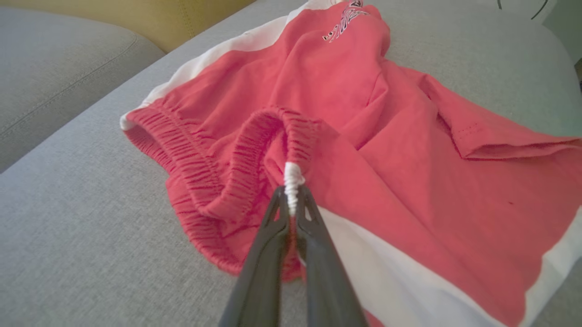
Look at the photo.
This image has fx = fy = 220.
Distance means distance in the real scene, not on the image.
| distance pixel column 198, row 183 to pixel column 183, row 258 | 41 mm |
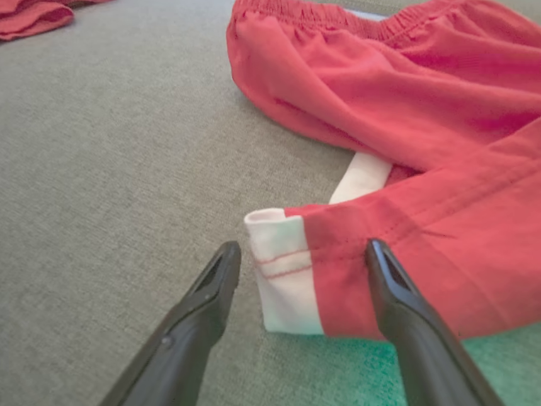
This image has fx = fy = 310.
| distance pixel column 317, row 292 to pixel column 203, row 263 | 49 mm |
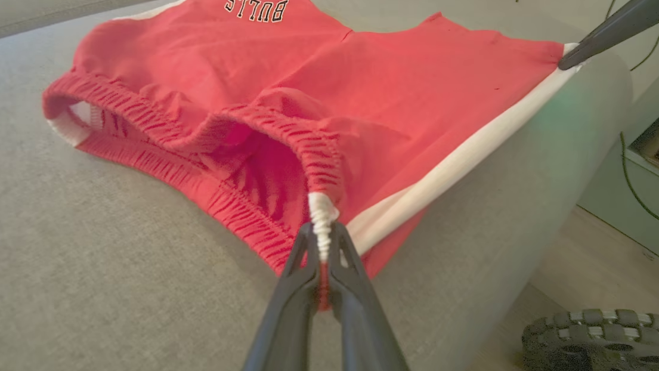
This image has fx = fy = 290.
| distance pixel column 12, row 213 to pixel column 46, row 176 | 25 mm |
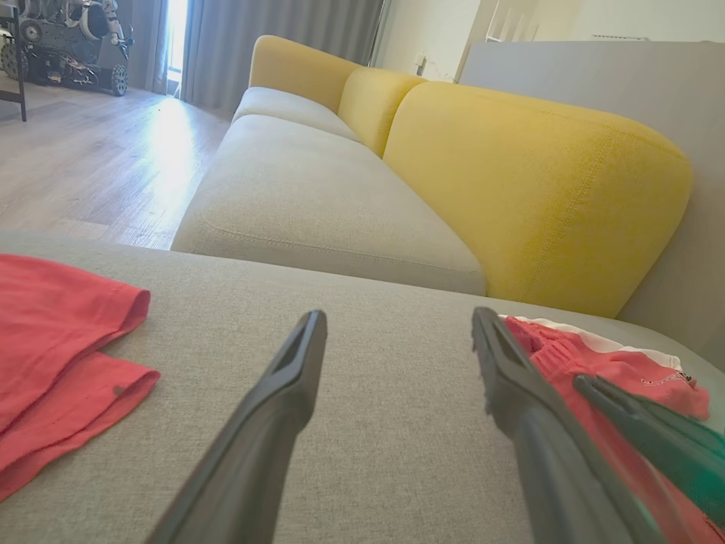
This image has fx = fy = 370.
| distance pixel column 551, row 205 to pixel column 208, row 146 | 2104 mm |
